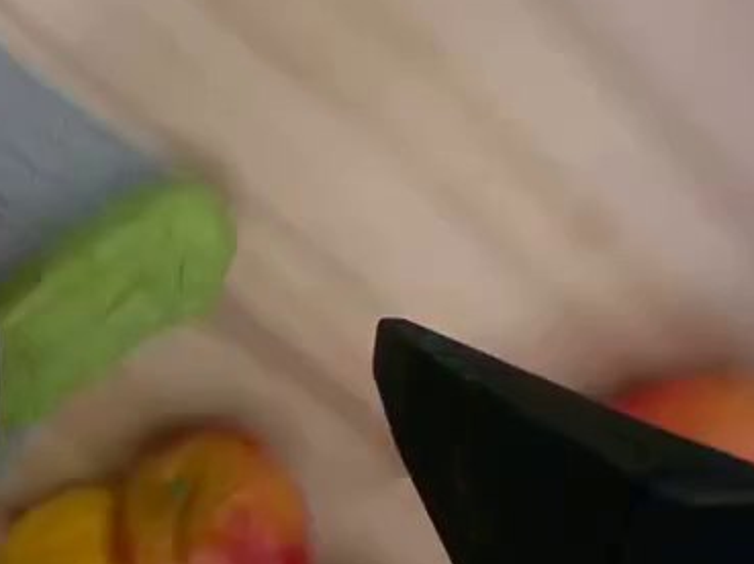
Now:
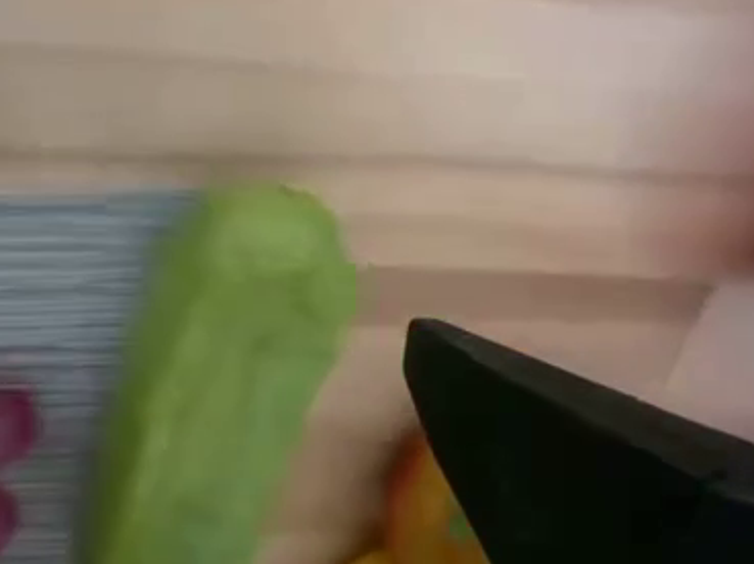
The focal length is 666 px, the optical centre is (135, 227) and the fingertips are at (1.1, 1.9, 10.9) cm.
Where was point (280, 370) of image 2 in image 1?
[142, 306]
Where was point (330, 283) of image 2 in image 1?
[205, 271]
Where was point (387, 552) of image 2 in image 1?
[117, 491]
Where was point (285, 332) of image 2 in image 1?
[161, 283]
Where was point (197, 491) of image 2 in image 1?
[38, 346]
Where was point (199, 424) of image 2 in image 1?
[73, 303]
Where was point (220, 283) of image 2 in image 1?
[145, 226]
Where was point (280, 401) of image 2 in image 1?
[127, 325]
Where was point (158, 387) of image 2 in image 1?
[64, 263]
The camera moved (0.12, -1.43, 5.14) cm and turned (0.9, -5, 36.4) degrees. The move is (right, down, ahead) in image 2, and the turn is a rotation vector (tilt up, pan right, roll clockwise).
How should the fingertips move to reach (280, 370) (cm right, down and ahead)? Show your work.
Same point in image 1: (142, 306)
Lens distortion: small
Without the rotation = (142, 306) rotated by (-0.9, 5, -36.4) degrees = (246, 279)
Disparity in y = 279 - 370 = -91 px
Pixels from centre = 279 - 227 = 52 px
Depth = (focal length × move down - pixels from centre × move ahead) / disparity = (666 × (-1.43) - 52 × 5.14) / (-91) = (-952.38 - 267.28) / (-91) = -1219.66 / (-91) = 13.4 cm
Right of the camera = (x - centre x) × depth / focal length = (280 - 135) × 13.4 / 666 = 2.9 cm
Down from the camera = (y - centre y) × depth / focal length = (370 - 227) × 13.4 / 666 = 2.9 cm
Offset = (right, down, depth) - fingertips = (2.9, 2.9, 13.4) - (1.1, 1.9, 10.9) = (1.8, 1.0, 2.5) cm
Would closing now pinch that exact spot? no
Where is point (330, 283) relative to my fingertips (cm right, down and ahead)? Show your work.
Same point in image 1: (205, 271)
Lens distortion: small
Without the rotation = (205, 271) rotated by (-0.9, 5, -36.4) degrees = (277, 213)
Disparity in y = 213 - 283 = -70 px
Pixels from centre = 213 - 227 = -14 px
Depth = (focal length × move down - pixels from centre × move ahead) / disparity = (666 × (-1.43) - (-14) × 5.14) / (-70) = (-952.38 - (-71.96)) / (-70) = -880.42 / (-70) = 12.6 cm
Right of the camera = (x - centre x) × depth / focal length = (330 - 135) × 12.6 / 666 = 3.7 cm
Down from the camera = (y - centre y) × depth / focal length = (283 - 227) × 12.6 / 666 = 1.1 cm
Offset = (right, down, depth) - fingertips = (3.7, 1.1, 12.6) - (1.1, 1.9, 10.9) = (2.6, -0.8, 1.7) cm
Would closing now pinch that exact spot? no
